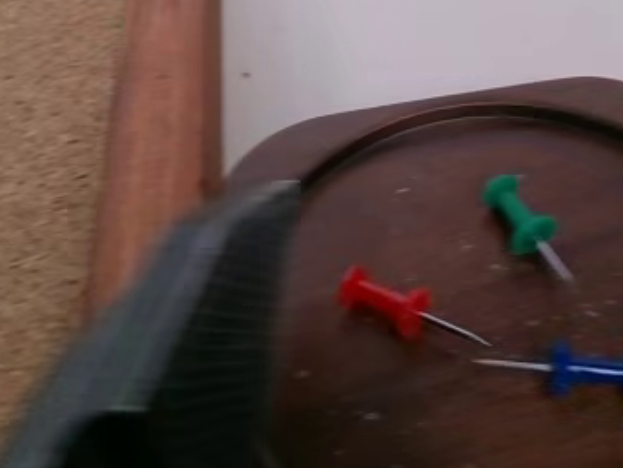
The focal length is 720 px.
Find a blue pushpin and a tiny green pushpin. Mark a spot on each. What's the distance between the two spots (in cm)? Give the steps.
Blue pushpin: at (569, 370), depth ≈ 10.8 cm
Tiny green pushpin: at (532, 228), depth ≈ 12.3 cm
Difference in the image plane ≈ 2.0 cm
Depth difference = 12.3 − 10.8 = 1.5 cm
Total distance = √(difference in the image plane² + depth difference²) = √(2.0² + 1.5²) = 2.5 cm
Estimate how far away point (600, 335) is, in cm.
11.3
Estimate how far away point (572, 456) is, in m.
0.101
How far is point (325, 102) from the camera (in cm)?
16.0
